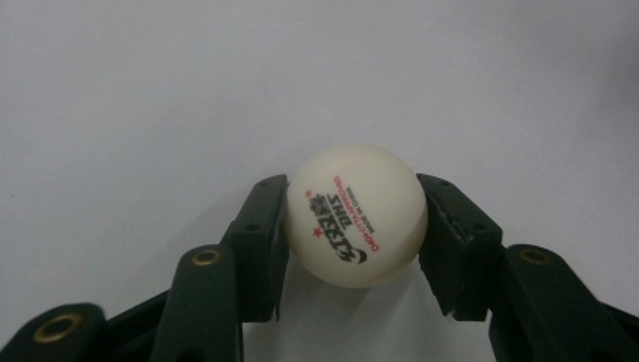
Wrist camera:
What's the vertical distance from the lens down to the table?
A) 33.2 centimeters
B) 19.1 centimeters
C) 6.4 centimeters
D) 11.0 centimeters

D) 11.0 centimeters

